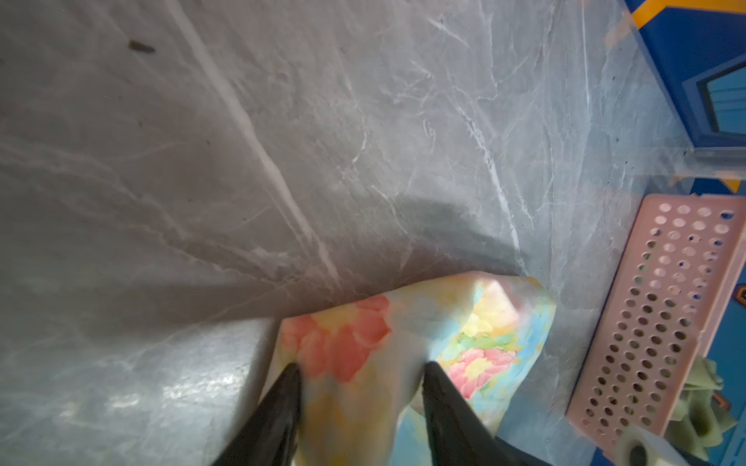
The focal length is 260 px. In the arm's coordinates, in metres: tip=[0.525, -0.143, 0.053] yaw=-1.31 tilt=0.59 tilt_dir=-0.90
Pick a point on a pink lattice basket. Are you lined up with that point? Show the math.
Pink lattice basket: pixel (669, 324)
Where the gripper would land: (361, 379)
Gap right in the picture: about 0.402 m
Gap up in the picture: about -0.102 m, ignoring height (the point only appears above the landing spot because of the viewpoint)
Picture right, in the arm's axes = (cos(yaw), sin(yaw)) = (cos(-1.31), sin(-1.31)) = (0.258, -0.966)
Picture up, in the arm's axes = (-sin(yaw), cos(yaw)) = (0.966, 0.258)
Move = gap right * picture right + gap up * picture up = 0.402 * (0.258, -0.966) + (-0.102) * (0.966, 0.258) = (0.005, -0.415) m
New position = tip + move = (0.525, -0.143) + (0.005, -0.415) = (0.530, -0.558) m
Distance to move = sqrt(0.005^2 + (-0.415)^2) = 0.415 m
Lined up (within 0.02 m)? 0.415 >= 0.02, so no
